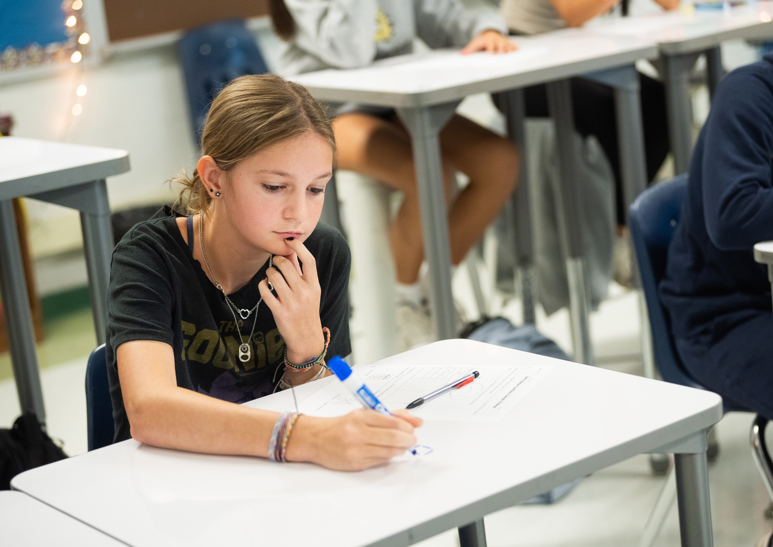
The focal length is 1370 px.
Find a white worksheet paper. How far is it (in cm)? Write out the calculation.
Position in the image: (429, 379)
Edges: (299, 407), (552, 368)
Span in the image = √((552 - 299)² + (407 - 368)²) = 256 px
True span ≈ 28.3 cm
Distance = focal length · true span / span in the image = 1370 · 28.3 / 256 = 151.4 cm
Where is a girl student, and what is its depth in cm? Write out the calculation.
Position in the image: (242, 293)
Edges: (233, 451), (251, 77)
Span in the image = √((251 - 233)² + (451 - 77)²) = 374 px
True span ≈ 45.2 cm
Distance = focal length · true span / span in the image = 1370 · 45.2 / 374 = 165.6 cm
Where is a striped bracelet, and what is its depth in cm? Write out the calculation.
Position in the image: (284, 433)
Edges: (273, 460), (288, 412)
Span in the image = √((288 - 273)² + (460 - 412)²) = 50 px
True span ≈ 5.2 cm
Distance = focal length · true span / span in the image = 1370 · 5.2 / 50 = 142.5 cm
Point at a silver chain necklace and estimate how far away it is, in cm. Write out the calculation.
Position in the image: (228, 300)
Edges: (198, 212), (250, 356)
Span in the image = √((250 - 198)² + (356 - 212)²) = 153 px
True span ≈ 19.4 cm
Distance = focal length · true span / span in the image = 1370 · 19.4 / 153 = 173.7 cm
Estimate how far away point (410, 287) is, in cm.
301.0
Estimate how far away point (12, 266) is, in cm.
249.2
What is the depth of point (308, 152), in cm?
161.7
